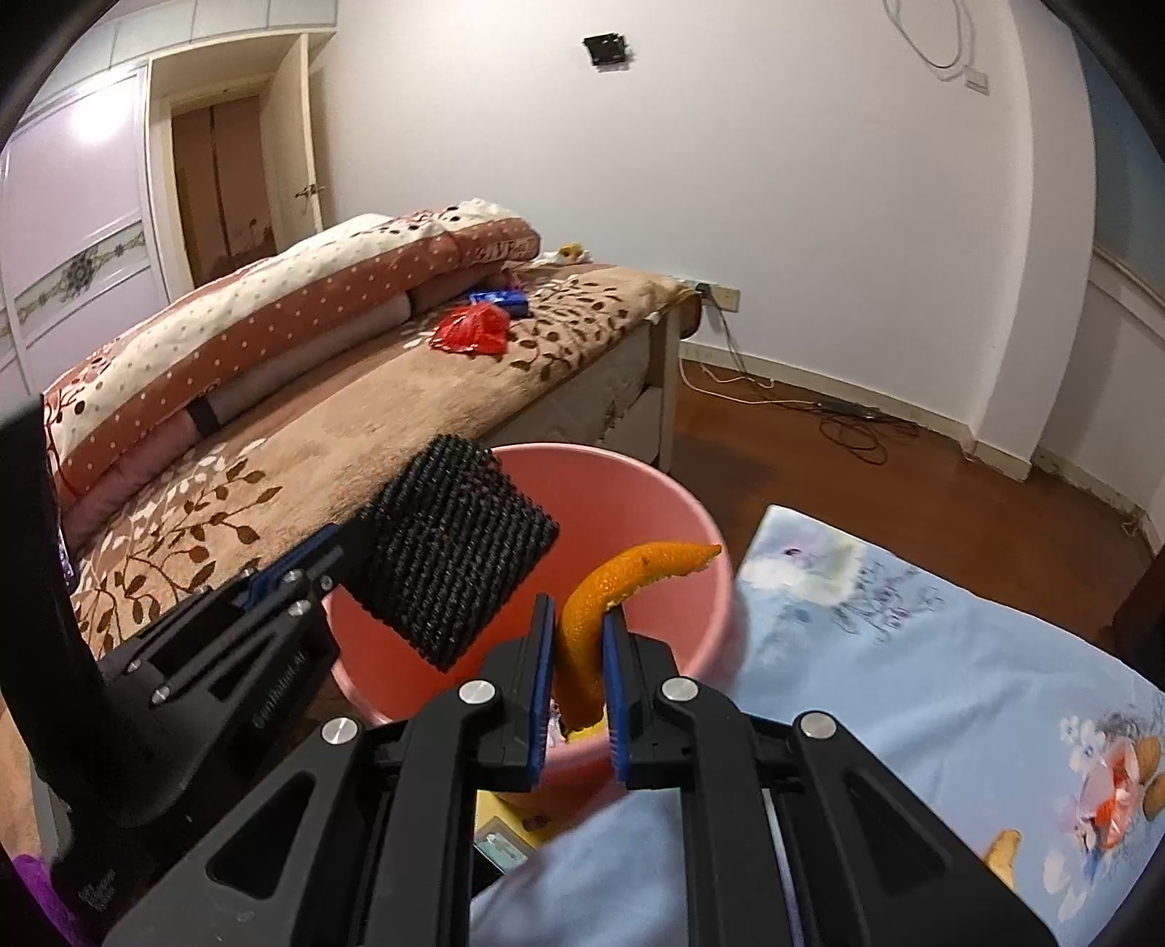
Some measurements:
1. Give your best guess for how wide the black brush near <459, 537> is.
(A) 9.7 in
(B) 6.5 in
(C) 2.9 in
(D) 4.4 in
C
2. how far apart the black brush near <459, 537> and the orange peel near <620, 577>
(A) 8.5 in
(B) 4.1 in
B
